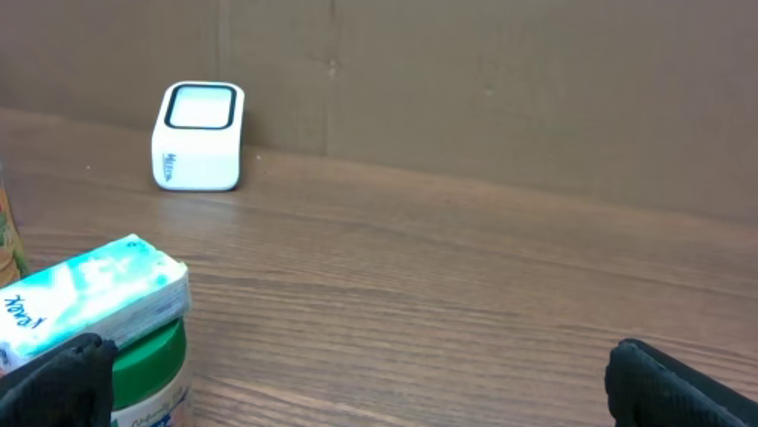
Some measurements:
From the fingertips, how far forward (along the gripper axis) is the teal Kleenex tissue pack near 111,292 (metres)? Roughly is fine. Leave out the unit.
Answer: 0.10
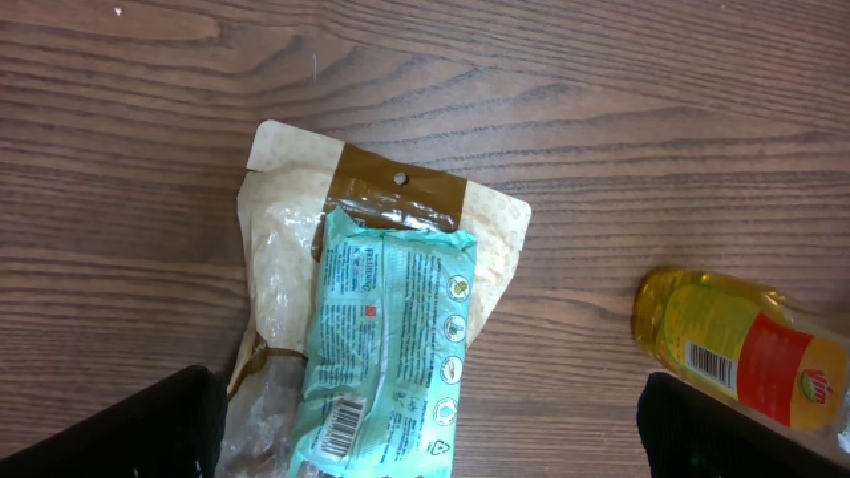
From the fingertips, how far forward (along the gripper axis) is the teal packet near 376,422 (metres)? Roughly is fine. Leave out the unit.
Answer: 0.07
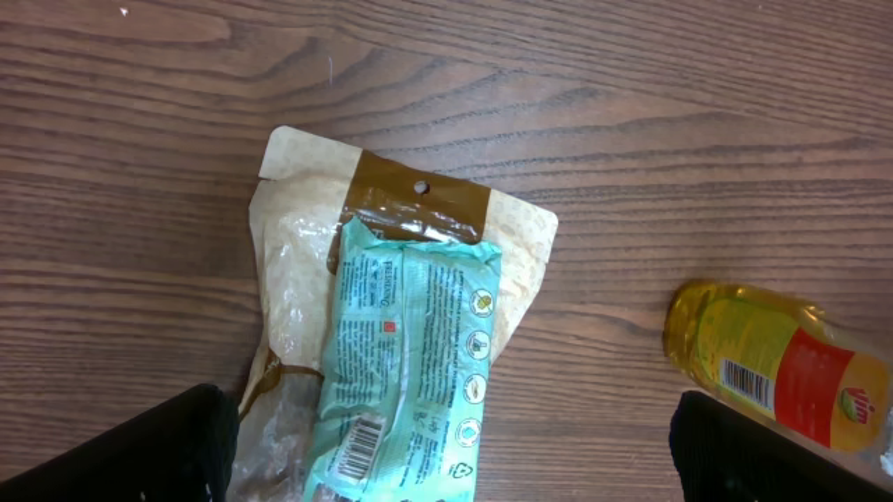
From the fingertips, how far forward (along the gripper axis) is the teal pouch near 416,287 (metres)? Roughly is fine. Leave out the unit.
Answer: 0.10
